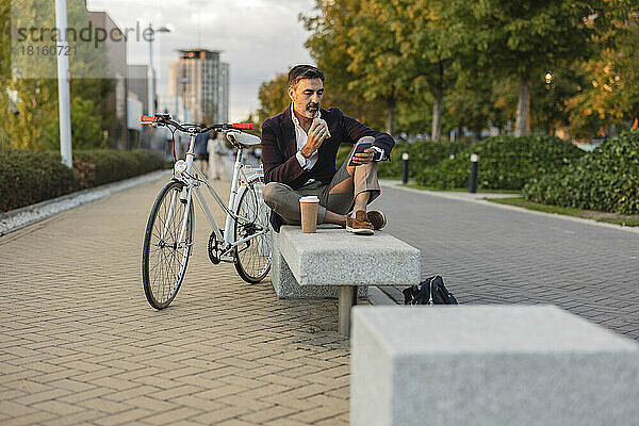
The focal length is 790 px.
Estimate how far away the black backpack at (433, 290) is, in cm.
520.3
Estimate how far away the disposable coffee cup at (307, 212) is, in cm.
513.7
